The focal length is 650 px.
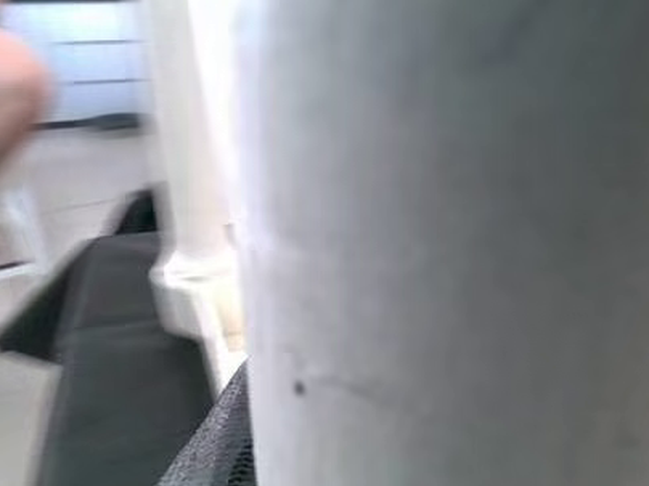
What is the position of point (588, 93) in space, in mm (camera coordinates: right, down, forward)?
(18, -10, 44)

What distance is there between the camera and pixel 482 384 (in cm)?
5.1

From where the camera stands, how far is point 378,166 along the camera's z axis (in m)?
0.050

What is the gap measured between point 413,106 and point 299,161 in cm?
1.1

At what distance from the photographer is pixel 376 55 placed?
48mm

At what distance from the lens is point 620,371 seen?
0.160ft

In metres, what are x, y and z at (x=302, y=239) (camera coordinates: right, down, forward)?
(-0.002, 0.000, 0.054)

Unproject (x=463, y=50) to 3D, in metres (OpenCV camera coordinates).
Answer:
(0.010, -0.013, 0.045)

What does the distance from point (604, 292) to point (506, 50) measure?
0.063ft

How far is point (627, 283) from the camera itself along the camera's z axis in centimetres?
4.7

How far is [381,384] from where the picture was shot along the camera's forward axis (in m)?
0.054

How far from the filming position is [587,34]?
4.3 centimetres

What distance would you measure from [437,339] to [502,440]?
0.034ft

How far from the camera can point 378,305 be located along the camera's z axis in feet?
0.170

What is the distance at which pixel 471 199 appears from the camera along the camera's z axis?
4.8cm
